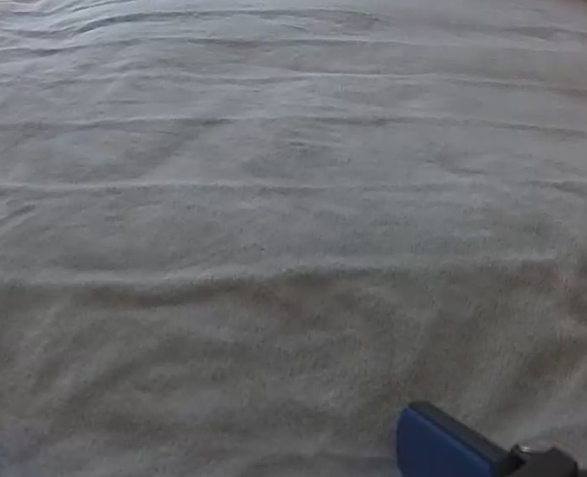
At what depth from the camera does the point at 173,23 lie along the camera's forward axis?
40.5 centimetres

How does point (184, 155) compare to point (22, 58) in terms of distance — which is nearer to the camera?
point (184, 155)

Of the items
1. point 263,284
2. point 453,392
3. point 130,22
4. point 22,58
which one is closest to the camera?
point 453,392

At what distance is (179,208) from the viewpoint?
0.714 ft

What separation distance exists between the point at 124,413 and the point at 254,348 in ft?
0.13

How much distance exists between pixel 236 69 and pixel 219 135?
0.08 m

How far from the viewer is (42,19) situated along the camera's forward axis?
0.41 metres

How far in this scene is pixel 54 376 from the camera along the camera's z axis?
14.9 cm

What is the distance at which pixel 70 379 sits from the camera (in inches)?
5.88

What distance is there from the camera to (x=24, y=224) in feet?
0.66

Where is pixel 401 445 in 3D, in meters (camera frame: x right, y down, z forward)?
(0.026, 0.047, 0.140)

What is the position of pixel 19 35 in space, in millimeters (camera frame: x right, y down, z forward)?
(-179, -138, 379)

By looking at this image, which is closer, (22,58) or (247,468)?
(247,468)

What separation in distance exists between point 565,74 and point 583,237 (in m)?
0.21

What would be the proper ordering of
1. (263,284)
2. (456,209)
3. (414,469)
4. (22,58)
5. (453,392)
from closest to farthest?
1. (414,469)
2. (453,392)
3. (263,284)
4. (456,209)
5. (22,58)

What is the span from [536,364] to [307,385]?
6.9 centimetres

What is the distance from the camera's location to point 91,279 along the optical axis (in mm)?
182

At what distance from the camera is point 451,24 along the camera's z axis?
0.45m

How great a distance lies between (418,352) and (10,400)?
0.11 meters

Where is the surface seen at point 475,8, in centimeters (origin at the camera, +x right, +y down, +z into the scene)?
(16.2, -19.7, 50.8)

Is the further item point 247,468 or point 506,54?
point 506,54

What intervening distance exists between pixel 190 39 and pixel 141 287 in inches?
9.46

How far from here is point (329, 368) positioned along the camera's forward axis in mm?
164
